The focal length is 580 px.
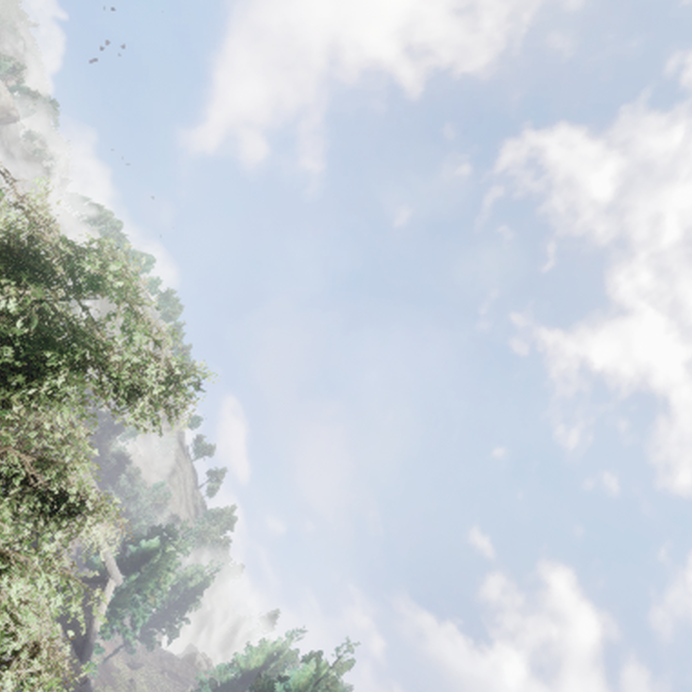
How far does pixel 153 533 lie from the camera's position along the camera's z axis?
153 feet

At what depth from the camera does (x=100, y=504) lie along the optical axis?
8273 mm

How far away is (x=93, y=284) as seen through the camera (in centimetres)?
555

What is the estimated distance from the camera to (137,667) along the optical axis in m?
73.7

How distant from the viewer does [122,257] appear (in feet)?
18.3

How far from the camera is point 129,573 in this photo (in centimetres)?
3661

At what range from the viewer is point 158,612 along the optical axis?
63669 mm

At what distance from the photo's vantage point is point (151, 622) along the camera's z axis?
2487 inches
